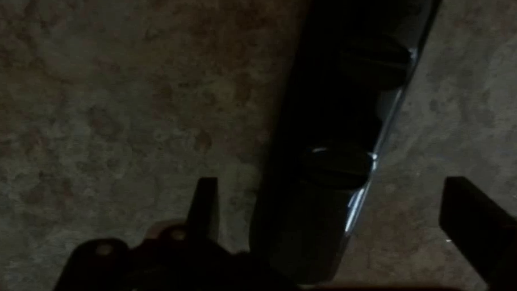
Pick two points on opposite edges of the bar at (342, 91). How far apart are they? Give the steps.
True size ~ 4.4 cm
Opposite edges: (292, 72), (396, 112)
Size in the image = sqrt((396 - 292)**2 + (112 - 72)**2) = 111 px
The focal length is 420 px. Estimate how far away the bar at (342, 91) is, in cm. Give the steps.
Distance from the camera = focal length * true size / size in the image = 420 * 4.4 / 111 = 16.6 cm
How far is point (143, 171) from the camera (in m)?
0.186
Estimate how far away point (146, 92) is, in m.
0.171
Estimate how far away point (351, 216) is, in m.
0.189
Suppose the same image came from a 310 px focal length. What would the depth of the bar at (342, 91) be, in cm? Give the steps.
Distance from the camera = focal length * true size / size in the image = 310 * 4.4 / 111 = 12.3 cm
